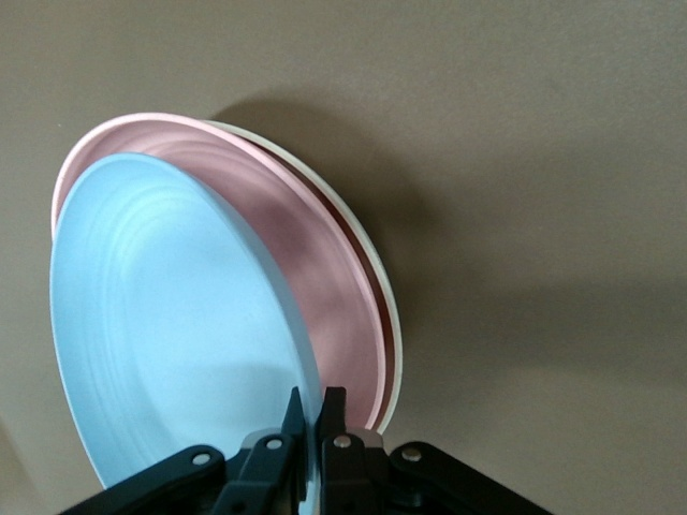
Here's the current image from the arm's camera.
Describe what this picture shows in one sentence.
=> A black robotic gripper is at the edge of a light blue plate, with a pink plate and a cream plate behind it against a plain grayish-beige surface.
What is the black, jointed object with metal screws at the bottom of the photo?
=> A robotic gripper
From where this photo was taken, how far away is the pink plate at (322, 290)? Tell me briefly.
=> Maybe 19.4 centimeters.
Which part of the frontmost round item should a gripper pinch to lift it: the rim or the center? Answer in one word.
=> Rim
